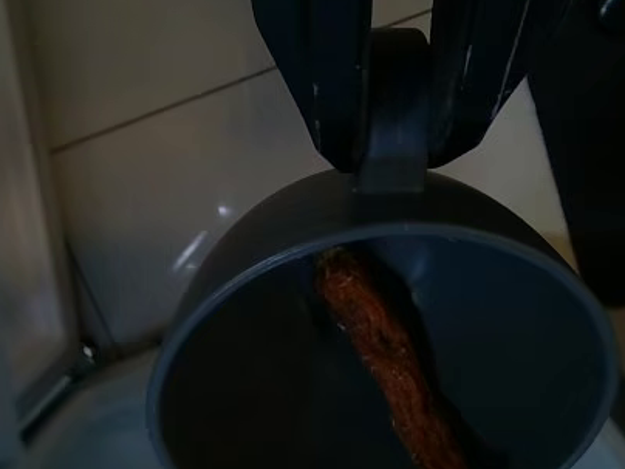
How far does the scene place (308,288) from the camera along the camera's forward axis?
0.186 m

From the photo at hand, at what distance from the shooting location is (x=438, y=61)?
8.4 cm

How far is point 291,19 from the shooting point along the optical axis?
7.2 centimetres

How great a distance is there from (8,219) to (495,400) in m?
0.614

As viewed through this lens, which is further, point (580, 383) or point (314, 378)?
point (314, 378)

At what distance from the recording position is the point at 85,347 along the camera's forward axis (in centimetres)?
79.7

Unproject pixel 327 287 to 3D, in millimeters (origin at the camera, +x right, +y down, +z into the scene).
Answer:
(4, 13, 157)

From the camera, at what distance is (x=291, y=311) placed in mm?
185

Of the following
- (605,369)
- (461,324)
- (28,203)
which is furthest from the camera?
(28,203)

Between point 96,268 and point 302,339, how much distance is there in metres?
0.661

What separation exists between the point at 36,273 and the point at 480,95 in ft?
2.311

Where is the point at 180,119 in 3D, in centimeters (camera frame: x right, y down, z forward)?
(-15.6, -13.6, 73.3)

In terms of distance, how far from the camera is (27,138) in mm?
699

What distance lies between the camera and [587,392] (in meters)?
0.137

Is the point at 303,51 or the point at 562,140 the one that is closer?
the point at 303,51

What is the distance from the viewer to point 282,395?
18.1 cm
